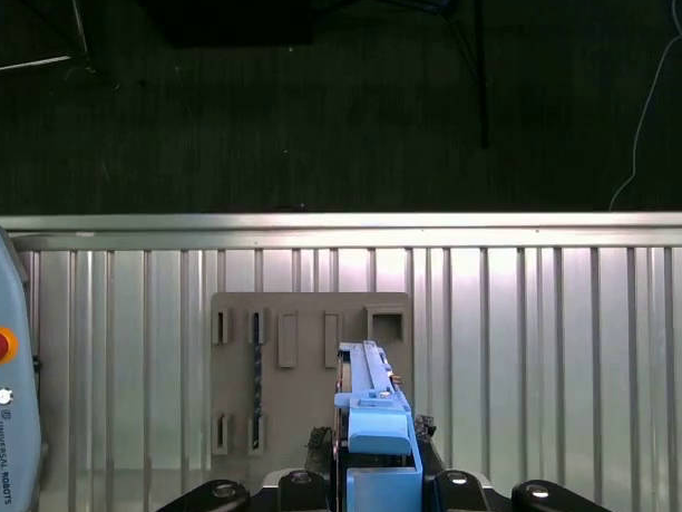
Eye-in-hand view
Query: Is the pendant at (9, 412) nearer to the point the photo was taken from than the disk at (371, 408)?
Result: No.
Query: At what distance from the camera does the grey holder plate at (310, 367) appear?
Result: Approximately 0.451 meters.
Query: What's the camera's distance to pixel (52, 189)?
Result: Around 1.284 meters.
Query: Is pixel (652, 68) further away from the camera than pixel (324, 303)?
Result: Yes.
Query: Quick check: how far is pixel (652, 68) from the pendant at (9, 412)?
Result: Close to 1.679 meters.
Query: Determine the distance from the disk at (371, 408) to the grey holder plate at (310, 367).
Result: My estimate is 0.322 meters.
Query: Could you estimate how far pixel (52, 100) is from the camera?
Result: Approximately 1.292 meters.
